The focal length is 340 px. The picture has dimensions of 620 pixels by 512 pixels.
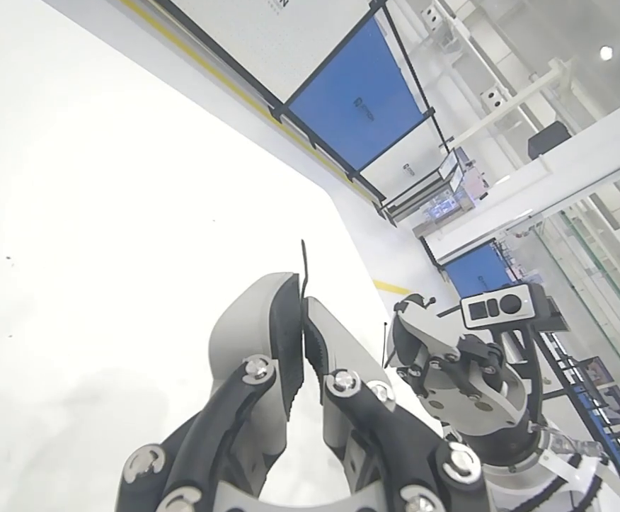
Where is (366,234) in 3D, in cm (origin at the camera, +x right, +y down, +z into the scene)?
(49.3, -18.0, 286.2)

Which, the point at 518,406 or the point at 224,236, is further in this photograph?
the point at 224,236

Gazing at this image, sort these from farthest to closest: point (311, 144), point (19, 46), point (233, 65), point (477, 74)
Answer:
point (477, 74), point (311, 144), point (233, 65), point (19, 46)

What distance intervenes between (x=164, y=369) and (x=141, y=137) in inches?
9.64

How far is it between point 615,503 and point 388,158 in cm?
338.9

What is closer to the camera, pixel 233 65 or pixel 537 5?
pixel 233 65

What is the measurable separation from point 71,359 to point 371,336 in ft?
1.465

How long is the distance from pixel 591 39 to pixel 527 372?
5.359 meters

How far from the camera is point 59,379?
0.167 metres

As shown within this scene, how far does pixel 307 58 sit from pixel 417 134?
1418mm

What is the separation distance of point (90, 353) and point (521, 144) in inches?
213.85

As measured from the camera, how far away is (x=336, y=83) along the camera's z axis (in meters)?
2.480

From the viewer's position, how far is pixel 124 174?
0.961ft

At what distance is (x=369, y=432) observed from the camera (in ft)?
0.235

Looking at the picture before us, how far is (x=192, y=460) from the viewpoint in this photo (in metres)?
0.064

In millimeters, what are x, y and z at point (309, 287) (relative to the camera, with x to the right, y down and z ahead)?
(-1, 47, 463)

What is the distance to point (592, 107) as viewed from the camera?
13.592 feet

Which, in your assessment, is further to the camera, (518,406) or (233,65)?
(233,65)

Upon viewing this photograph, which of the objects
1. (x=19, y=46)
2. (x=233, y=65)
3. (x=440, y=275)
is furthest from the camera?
(x=440, y=275)

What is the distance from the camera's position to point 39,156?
236mm

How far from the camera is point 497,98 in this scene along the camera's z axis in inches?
182.99

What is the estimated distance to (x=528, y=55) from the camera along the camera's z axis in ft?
15.157

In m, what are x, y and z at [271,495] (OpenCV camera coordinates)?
(-0.030, 0.185, 0.224)
